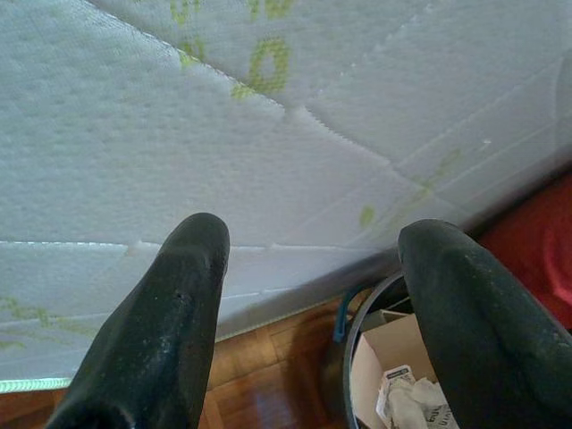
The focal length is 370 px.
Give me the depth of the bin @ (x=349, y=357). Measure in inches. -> Roughly 15.8 in
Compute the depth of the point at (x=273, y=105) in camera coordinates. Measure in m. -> Roughly 0.140 m
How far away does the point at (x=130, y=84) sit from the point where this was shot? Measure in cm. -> Roughly 11.1 cm
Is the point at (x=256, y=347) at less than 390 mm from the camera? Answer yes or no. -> No
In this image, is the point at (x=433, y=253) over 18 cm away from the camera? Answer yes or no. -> No
